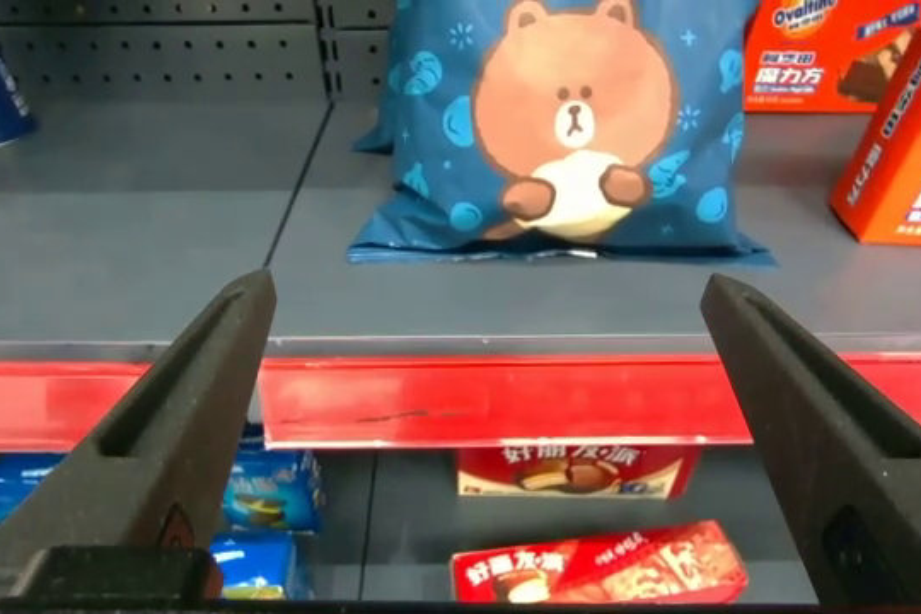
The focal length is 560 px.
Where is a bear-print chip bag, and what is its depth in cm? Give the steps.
Location: (570, 135)
Endpoints: (397, 131), (742, 129)
Size in pixels = sqrt((742 - 397)^2 + (131 - 129)^2) = 345 px
Real size: about 15.6 cm
Depth = focal length * real size / size in pixels = 560 * 15.6 / 345 = 25.3 cm
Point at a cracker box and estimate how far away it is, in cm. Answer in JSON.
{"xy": [916, 196], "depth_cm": 27.4}
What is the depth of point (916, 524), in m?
0.067
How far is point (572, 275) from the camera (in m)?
0.272
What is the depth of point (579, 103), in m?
0.235
